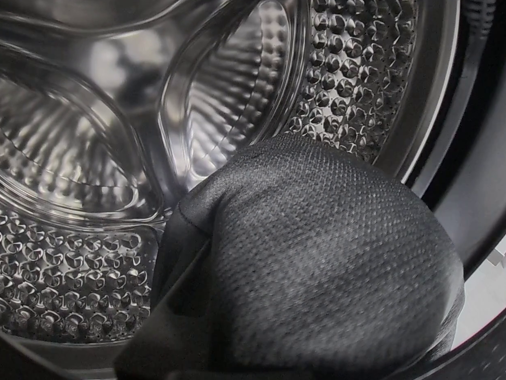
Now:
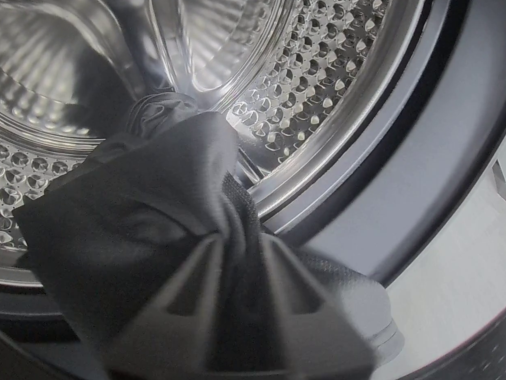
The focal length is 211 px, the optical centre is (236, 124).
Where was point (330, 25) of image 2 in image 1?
[326, 140]
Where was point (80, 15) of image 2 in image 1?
[91, 110]
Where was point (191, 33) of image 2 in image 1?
[195, 134]
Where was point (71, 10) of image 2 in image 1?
[83, 102]
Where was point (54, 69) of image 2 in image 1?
[60, 148]
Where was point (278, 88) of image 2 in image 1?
hidden
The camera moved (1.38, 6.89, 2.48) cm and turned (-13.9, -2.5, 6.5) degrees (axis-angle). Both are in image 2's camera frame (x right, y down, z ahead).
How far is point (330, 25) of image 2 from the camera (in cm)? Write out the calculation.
Match in image 1: (326, 140)
Lens distortion: too large to triangulate
Estimated depth ≈ 24.6 cm
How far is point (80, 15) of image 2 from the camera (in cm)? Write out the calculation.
Match in image 1: (91, 110)
Lens distortion: too large to triangulate
Estimated depth ≈ 18.3 cm
